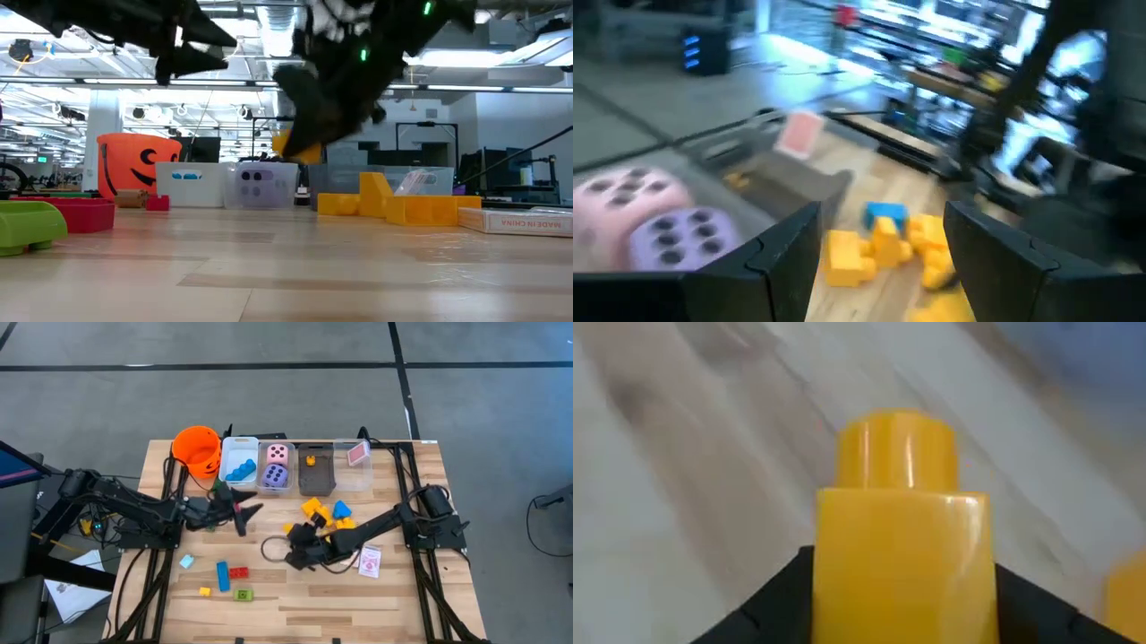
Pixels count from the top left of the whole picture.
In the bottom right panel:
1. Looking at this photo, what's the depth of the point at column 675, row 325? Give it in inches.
9 in.
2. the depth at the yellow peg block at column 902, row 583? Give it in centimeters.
8 cm from the camera.
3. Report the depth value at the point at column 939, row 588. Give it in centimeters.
Looks like 8 cm.
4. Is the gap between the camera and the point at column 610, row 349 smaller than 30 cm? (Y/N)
Y
